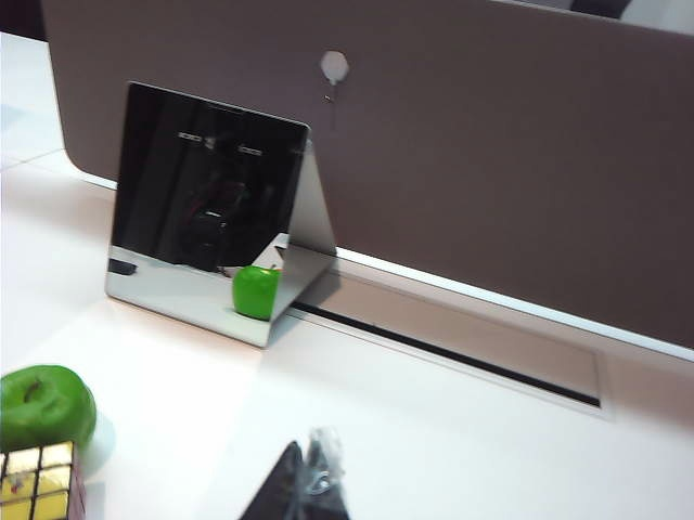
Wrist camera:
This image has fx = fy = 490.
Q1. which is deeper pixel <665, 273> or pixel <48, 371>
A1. pixel <665, 273>

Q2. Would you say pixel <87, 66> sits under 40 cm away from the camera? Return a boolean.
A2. false

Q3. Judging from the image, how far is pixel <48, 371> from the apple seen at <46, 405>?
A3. 3.5 cm

